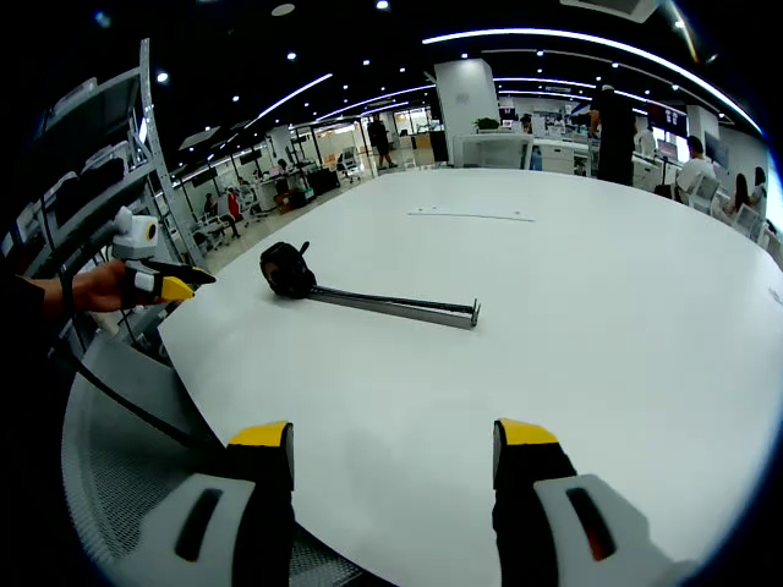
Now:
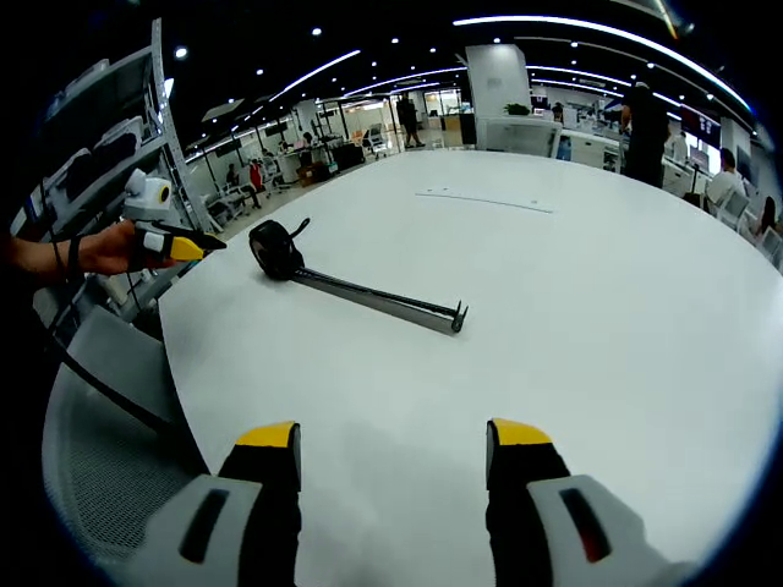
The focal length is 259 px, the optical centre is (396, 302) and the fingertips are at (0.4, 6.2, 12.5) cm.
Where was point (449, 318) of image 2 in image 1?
[467, 315]
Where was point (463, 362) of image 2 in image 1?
[477, 360]
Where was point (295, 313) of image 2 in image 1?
[308, 328]
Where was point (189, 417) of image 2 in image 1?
[214, 437]
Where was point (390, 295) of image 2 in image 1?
[407, 300]
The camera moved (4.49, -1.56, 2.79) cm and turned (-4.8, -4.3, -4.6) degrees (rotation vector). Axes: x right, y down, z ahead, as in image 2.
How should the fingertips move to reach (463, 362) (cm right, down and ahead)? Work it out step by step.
Same point in image 1: (477, 360)
Lens distortion: too large to triangulate
Depth ≈ 21.0 cm
Right of the camera ≈ 5.6 cm
Down from the camera ≈ 5.0 cm
Offset = (right, down, depth) - fingertips = (5.6, 5.0, 21.0) - (0.4, 6.2, 12.5) = (5.2, -1.2, 8.5) cm
Would closing now pinch that exact spot? no
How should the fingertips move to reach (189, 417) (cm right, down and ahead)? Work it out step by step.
Same point in image 1: (214, 437)
Lens distortion: too large to triangulate
Depth ≈ 19.9 cm
Right of the camera ≈ -23.2 cm
Down from the camera ≈ 12.9 cm
Offset = (right, down, depth) - fingertips = (-23.2, 12.9, 19.9) - (0.4, 6.2, 12.5) = (-23.6, 6.7, 7.4) cm
Would closing now pinch that exact spot? no
